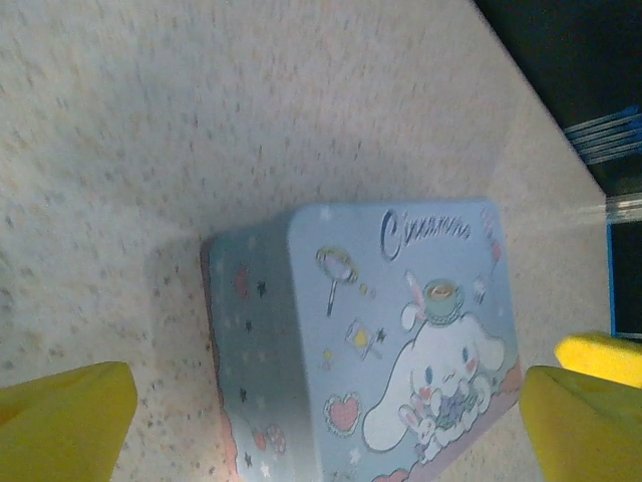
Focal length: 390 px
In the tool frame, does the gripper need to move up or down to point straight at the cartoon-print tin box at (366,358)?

Down

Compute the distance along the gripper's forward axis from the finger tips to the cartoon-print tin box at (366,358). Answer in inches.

2.0 inches

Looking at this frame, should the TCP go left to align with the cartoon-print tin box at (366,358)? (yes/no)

No

